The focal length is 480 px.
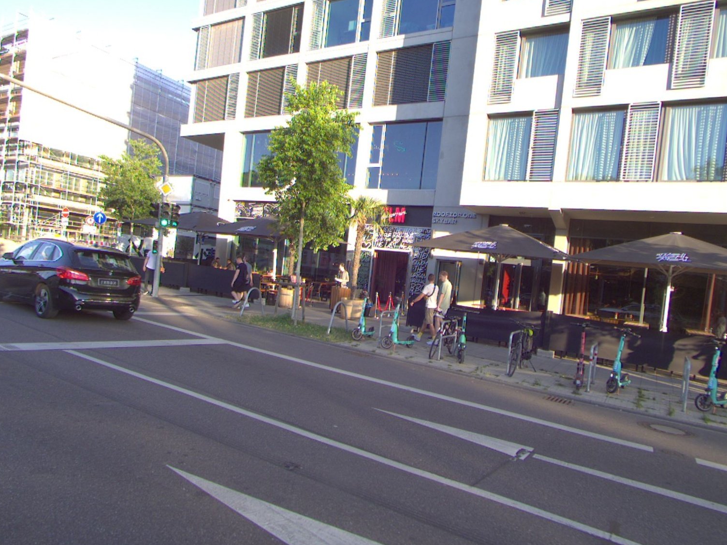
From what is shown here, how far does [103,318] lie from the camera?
11.1 meters

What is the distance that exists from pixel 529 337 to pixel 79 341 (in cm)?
876

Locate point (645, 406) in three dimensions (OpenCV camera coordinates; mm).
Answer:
(5062, 2304, 8359)

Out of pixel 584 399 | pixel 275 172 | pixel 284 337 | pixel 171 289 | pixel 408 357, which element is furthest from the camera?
pixel 171 289

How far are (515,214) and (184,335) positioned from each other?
12.8 meters

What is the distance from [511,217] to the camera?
18877mm

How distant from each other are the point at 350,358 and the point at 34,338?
5423 millimetres

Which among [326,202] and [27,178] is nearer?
[326,202]

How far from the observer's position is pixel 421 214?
2102cm

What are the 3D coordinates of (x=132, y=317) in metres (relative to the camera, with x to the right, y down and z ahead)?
(-5.07, 0.96, 10.60)

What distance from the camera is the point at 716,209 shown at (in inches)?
532

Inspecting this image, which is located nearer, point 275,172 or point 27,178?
point 275,172

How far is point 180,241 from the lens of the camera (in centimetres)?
3689

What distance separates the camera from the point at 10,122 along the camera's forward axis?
49234 millimetres

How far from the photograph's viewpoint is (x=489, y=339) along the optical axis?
13074 mm

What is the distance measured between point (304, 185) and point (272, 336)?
13.2 ft

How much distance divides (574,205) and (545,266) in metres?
7.47

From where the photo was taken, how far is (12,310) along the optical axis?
10.5 metres

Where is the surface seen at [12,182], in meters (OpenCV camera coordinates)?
(-34.16, -8.39, 47.76)

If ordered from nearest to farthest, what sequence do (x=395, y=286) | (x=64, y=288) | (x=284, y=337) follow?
(x=64, y=288), (x=284, y=337), (x=395, y=286)

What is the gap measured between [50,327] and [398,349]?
23.6 feet

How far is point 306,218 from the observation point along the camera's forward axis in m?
13.9

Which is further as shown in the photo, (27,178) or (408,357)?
(27,178)
